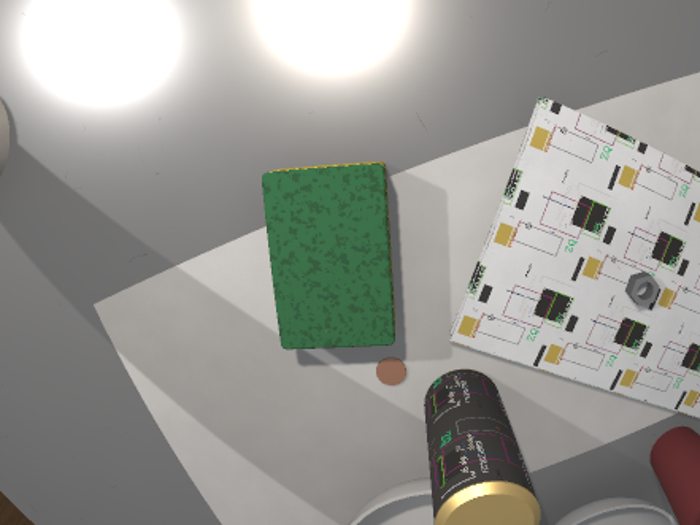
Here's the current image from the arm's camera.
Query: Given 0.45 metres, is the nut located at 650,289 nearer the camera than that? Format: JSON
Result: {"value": true}
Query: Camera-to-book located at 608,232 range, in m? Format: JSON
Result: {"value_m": 0.303}
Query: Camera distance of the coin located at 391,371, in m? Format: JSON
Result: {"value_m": 0.348}
